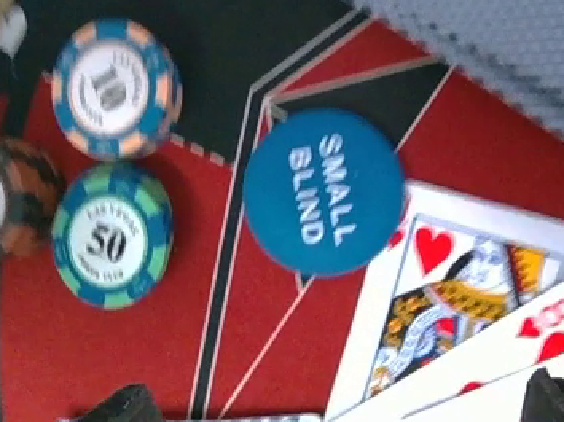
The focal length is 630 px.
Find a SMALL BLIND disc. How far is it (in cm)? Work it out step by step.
Position in the image: (324, 193)
Edges: (325, 109), (325, 276)
Size in pixels = 276 - 109 = 167 px
Real size: about 4.8 cm
Depth = focal length * real size / size in pixels = 630 * 4.8 / 167 = 18.1 cm
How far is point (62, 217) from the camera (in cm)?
19.2
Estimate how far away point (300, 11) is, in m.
0.188
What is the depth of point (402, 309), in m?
0.177
